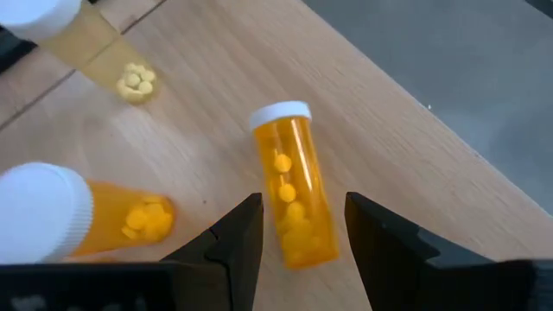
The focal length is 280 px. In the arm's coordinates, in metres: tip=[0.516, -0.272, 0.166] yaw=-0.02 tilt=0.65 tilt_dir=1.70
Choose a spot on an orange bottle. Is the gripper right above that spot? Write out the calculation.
Orange bottle: pixel (292, 183)
Where the gripper would land: (309, 203)
Error right in the image ≈ -0.006 m
Error up in the image ≈ 0.007 m
Image right, in the arm's axes = (cos(yaw), sin(yaw)) = (cos(-0.02), sin(-0.02)) = (1.000, -0.020)
Image up, in the arm's axes = (-sin(yaw), cos(yaw)) = (0.020, 1.000)
Move = error right · image right + error up · image up = -0.006 · (1.000, -0.020) + 0.007 · (0.020, 1.000) = (-0.006, 0.007) m
Target = tip + move = (0.516, -0.272) + (-0.006, 0.007) = (0.510, -0.265) m
Length of the move = √((-0.006)² + 0.007²) = 0.009 m
Lined up (within 0.02 m)? 0.009 < 0.02, so yes
